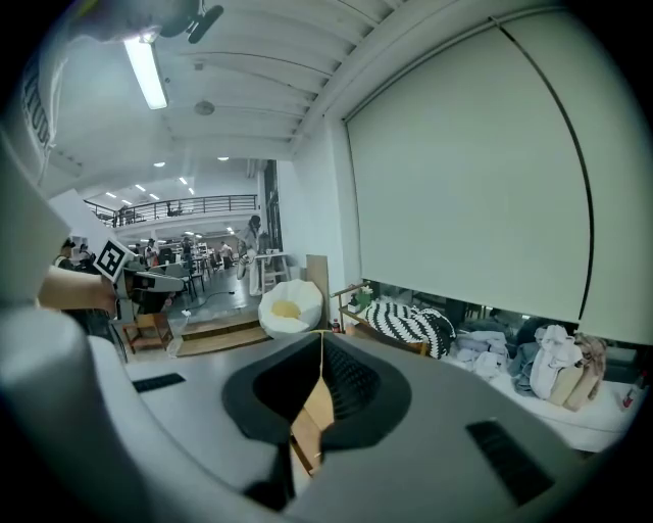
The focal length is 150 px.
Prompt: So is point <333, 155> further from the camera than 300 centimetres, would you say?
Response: No.

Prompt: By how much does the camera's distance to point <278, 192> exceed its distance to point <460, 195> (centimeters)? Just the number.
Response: 278

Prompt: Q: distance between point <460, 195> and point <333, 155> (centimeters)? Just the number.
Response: 125

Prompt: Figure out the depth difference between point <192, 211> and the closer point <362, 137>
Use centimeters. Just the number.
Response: 192

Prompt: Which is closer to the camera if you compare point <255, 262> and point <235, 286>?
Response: point <255, 262>

